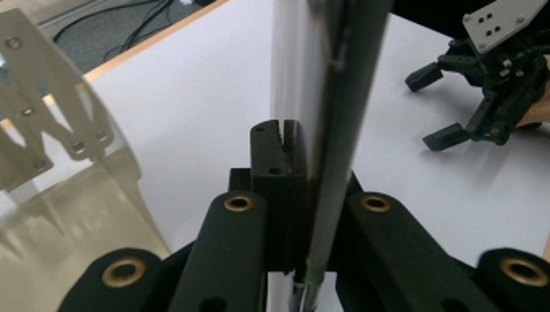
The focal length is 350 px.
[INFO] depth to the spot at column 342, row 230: 8 centimeters
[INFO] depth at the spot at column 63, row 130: 31 centimeters
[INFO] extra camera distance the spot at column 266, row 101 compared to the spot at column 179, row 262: 35 centimeters
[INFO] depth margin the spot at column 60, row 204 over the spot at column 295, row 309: 24 centimeters
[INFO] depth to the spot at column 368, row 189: 35 centimeters
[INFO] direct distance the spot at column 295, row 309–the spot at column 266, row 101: 35 centimeters
